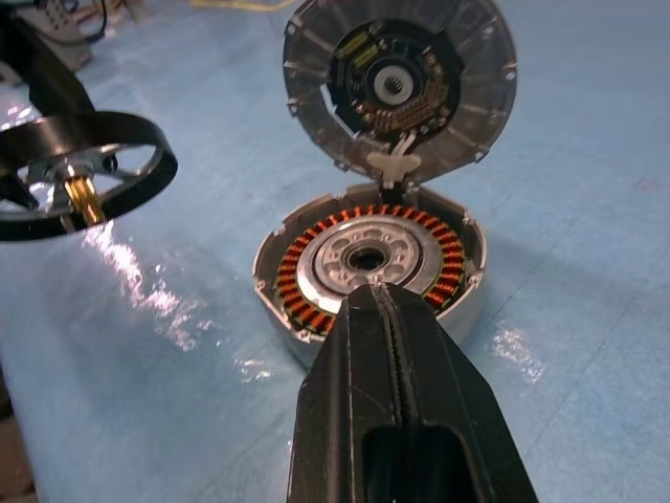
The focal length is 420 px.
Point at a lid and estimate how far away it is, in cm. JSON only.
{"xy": [401, 86], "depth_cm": 17.3}
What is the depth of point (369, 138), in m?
0.194
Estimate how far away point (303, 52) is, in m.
0.173
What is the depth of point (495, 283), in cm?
19.1
